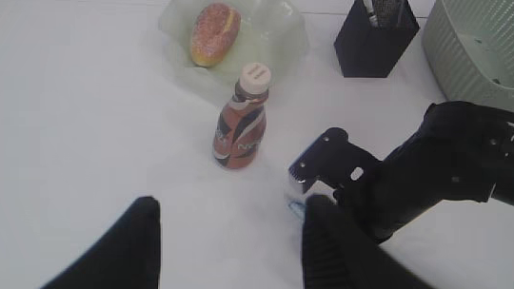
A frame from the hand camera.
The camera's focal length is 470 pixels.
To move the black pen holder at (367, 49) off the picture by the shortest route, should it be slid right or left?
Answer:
right
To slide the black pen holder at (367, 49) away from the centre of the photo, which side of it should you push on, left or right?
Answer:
left
